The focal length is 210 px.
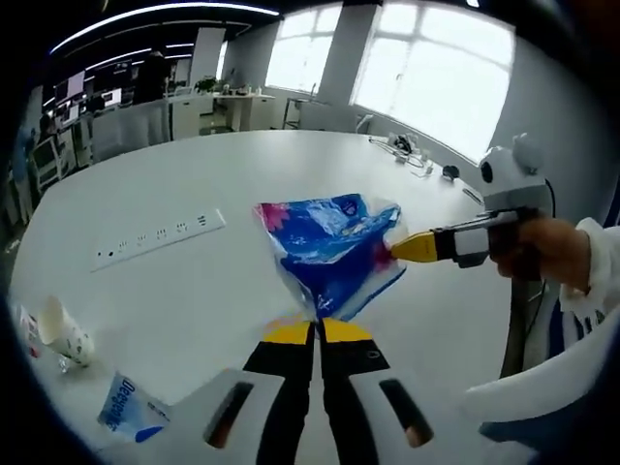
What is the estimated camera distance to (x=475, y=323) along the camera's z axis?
0.282 m

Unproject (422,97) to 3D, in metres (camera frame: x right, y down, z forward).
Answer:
(1.114, -1.403, 1.597)

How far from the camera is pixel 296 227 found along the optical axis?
0.153 meters

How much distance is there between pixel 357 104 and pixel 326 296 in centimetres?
264.1

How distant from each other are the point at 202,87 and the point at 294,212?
3.591m

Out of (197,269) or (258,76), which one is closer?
(197,269)

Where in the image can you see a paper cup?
(66,334)

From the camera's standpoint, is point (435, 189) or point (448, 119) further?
point (448, 119)

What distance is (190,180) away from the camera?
1.398ft

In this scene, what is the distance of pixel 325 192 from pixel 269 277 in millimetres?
297

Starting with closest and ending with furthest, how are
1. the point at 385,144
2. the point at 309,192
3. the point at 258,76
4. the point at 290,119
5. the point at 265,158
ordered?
the point at 309,192 → the point at 265,158 → the point at 385,144 → the point at 290,119 → the point at 258,76

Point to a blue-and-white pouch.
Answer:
(131,416)

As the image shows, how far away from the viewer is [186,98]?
6.415ft

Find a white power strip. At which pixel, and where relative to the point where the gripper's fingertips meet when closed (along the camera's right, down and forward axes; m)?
[160, 238], offset (-0.268, -0.037, 0.153)

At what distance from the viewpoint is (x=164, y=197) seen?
1.176 ft

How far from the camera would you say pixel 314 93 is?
253.5 centimetres

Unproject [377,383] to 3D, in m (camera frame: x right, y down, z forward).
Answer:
(0.021, 0.052, 0.054)

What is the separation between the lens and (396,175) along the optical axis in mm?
776

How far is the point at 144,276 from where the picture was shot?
217 millimetres

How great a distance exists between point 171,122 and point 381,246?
118.90 inches

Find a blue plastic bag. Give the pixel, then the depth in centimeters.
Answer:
[329,254], 13.6 centimeters

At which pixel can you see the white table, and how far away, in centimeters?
[194,281], 24.3 centimeters
